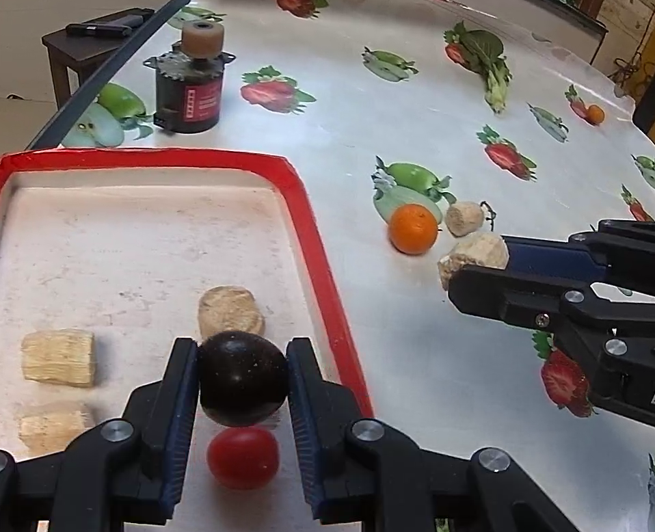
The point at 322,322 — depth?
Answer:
0.242m
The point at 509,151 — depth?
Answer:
0.452m
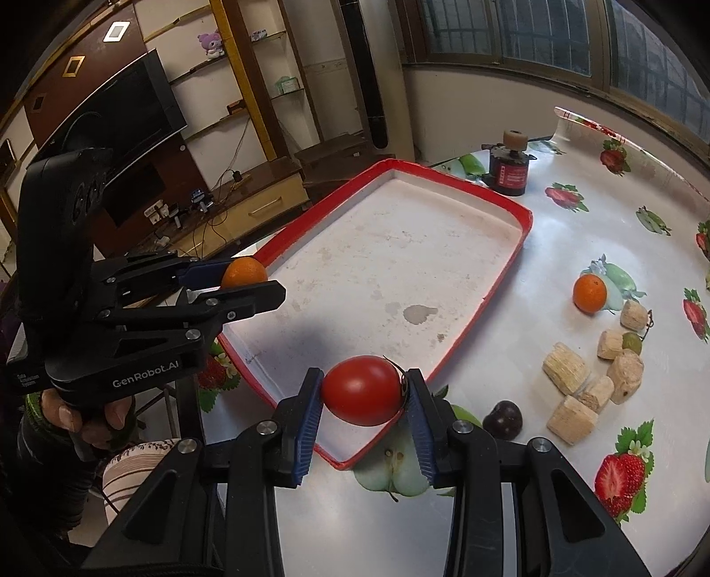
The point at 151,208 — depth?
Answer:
1.487m
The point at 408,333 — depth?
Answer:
0.218m
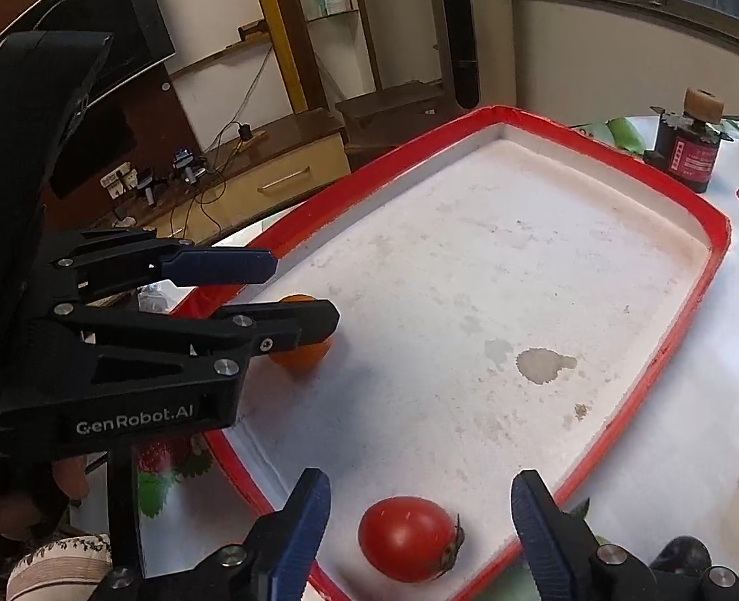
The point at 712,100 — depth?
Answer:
0.197m
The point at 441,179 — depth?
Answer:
0.284m
